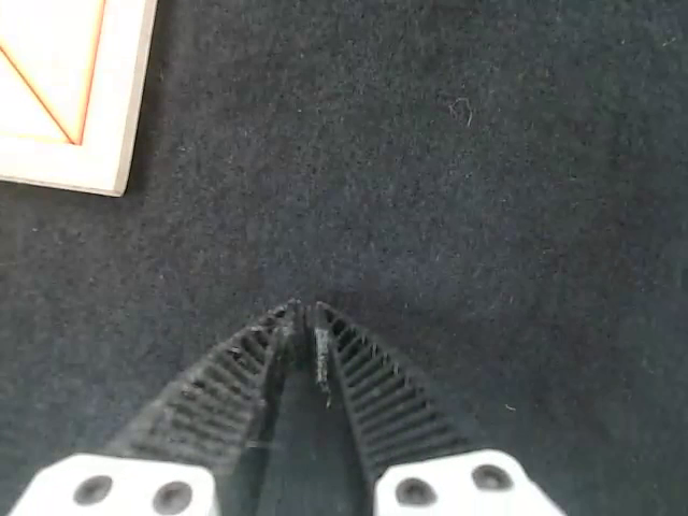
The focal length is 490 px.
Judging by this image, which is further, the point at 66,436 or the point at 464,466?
the point at 66,436

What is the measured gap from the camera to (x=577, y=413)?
0.148 meters

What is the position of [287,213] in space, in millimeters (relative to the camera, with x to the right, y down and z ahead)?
(-15, -11, 142)

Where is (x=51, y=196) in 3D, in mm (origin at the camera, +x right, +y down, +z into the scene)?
(-79, -15, 135)

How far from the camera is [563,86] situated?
15.0 cm

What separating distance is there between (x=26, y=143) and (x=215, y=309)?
0.067 m

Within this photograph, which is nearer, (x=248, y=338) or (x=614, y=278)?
(x=248, y=338)

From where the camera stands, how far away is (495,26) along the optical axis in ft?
0.487

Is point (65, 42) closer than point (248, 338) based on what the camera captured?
No

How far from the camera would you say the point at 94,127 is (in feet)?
0.438

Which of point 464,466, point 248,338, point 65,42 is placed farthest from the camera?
point 65,42

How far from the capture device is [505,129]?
5.81 inches

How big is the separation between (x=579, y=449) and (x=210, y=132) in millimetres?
144

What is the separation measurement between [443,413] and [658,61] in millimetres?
135

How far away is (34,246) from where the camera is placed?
13.4cm

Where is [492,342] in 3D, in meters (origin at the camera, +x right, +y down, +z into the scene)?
(0.046, 0.027, 0.146)

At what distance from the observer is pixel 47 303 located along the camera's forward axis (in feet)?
0.442

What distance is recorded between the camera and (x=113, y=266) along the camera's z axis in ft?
0.449

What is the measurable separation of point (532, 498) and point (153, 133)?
4.94 inches

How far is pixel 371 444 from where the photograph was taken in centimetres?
8.6

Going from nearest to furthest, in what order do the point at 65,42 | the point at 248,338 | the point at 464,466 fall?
1. the point at 464,466
2. the point at 248,338
3. the point at 65,42

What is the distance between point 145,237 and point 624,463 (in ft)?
0.516

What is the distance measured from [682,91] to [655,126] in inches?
0.58
